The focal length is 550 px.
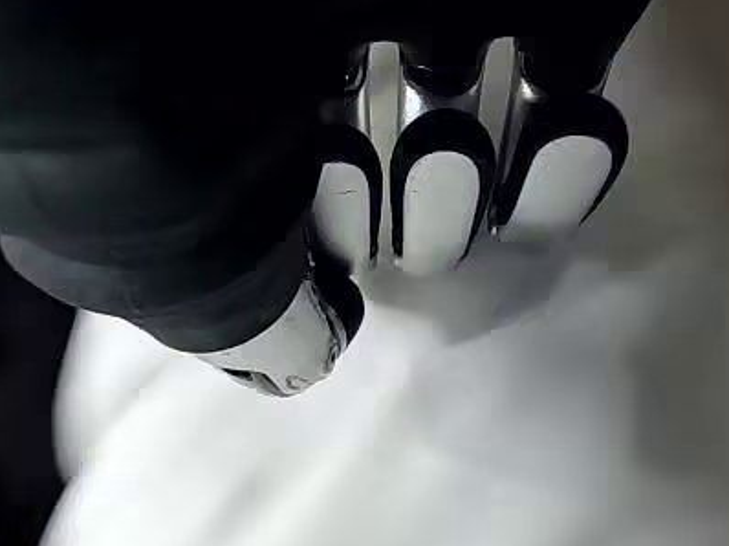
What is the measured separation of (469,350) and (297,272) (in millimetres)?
52

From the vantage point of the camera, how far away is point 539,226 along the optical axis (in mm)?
106

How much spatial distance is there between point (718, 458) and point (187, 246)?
102 millimetres

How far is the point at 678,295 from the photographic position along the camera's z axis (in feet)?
0.380

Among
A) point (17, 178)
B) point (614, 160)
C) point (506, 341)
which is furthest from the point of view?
point (506, 341)

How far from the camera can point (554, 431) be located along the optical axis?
0.103m

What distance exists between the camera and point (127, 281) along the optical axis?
0.195 ft

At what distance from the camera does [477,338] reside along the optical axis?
115 millimetres

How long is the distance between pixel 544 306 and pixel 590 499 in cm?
3.8

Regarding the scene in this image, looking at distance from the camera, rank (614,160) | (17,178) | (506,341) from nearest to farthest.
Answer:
1. (17,178)
2. (614,160)
3. (506,341)

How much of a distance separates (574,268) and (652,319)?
0.061ft

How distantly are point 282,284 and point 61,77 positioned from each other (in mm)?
37

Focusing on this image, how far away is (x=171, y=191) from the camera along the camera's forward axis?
0.173 feet

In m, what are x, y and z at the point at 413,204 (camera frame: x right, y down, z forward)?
(0.008, -0.012, 0.096)

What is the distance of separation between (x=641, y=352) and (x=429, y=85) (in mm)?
66

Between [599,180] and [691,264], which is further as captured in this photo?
[691,264]

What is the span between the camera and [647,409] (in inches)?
4.07

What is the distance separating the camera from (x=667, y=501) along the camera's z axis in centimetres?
9.6

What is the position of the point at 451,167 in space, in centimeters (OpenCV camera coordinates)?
(1.4, -1.7, 9.0)

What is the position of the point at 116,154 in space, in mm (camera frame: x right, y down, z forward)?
(-22, -10, 50)

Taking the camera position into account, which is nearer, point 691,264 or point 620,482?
point 620,482

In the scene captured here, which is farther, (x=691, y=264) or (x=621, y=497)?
(x=691, y=264)

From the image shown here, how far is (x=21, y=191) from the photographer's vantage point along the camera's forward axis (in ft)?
0.170
